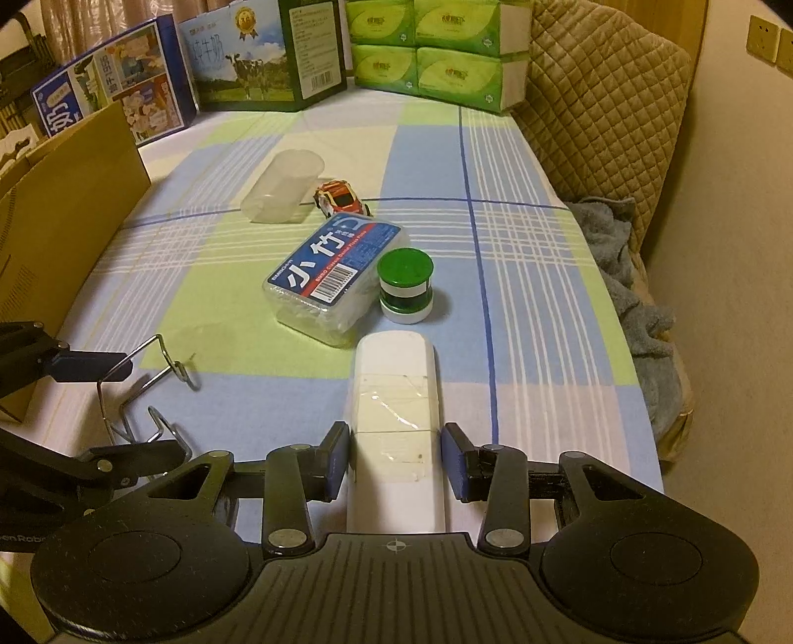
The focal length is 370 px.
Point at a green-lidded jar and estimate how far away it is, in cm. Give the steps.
Pixel: (403, 269)
Opposite edges: (380, 285), (430, 285)
Size in the image = 430 - 380 = 50 px
True size ≈ 2.7 cm
Depth = focal length × true size / size in the image = 370 × 2.7 / 50 = 20.0 cm
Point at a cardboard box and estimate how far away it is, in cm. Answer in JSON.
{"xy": [257, 54], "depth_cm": 39.4}
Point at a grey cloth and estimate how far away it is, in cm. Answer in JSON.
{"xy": [604, 220], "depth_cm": 61.1}
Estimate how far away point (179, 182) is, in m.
0.363
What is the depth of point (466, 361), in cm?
20.0
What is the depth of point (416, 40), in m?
0.388
